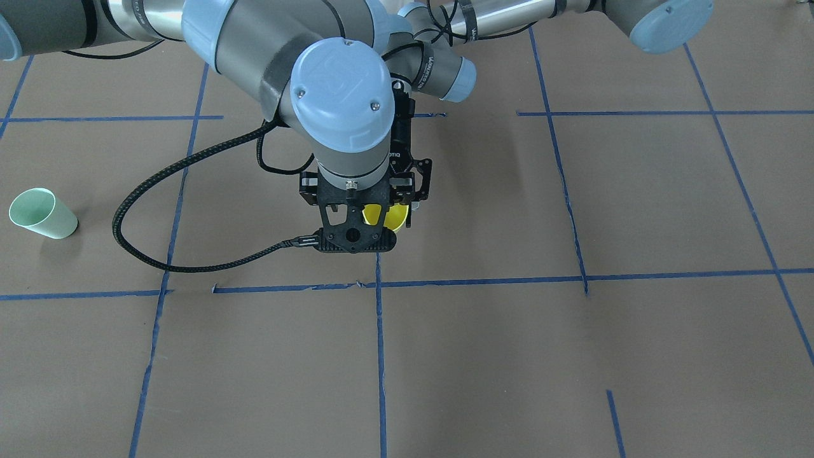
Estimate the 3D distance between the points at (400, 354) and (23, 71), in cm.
107.0
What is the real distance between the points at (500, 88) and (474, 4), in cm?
28.7
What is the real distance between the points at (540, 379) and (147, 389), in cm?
67.7
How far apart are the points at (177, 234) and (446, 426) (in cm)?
61.9
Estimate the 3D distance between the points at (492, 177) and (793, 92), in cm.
81.4
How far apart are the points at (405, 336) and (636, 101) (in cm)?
79.1
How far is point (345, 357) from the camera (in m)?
0.780
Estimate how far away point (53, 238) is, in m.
0.831
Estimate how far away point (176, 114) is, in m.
0.969
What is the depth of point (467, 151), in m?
0.970
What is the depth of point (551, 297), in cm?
84.0
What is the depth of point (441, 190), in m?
0.925
